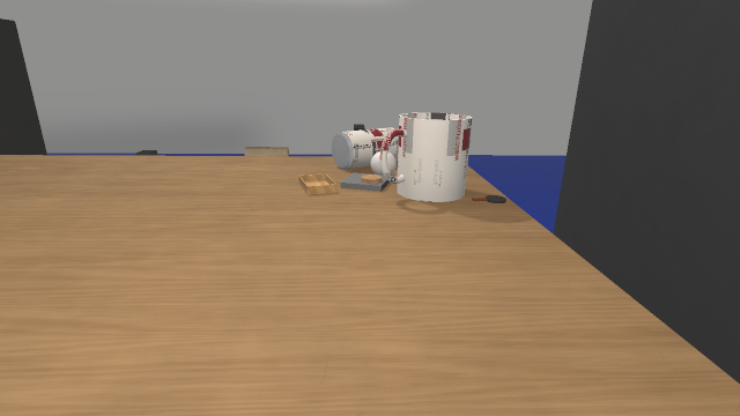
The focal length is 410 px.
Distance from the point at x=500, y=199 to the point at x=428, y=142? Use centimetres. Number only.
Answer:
12.8
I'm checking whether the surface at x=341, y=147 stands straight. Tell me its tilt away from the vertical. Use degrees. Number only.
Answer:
0
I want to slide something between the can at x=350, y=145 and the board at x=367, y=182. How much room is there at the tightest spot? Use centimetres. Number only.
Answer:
3.8
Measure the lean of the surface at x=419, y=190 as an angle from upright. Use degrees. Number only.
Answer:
1
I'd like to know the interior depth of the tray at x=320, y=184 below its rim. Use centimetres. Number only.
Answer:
1.0
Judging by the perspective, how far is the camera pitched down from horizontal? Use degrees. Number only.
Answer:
19
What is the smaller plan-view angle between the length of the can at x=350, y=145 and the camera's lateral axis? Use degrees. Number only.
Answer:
37
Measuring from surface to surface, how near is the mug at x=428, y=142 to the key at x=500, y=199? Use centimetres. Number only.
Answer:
1.5
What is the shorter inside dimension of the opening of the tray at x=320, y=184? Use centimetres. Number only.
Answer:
4.0
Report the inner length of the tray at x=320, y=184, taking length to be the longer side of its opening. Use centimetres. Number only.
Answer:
6.5
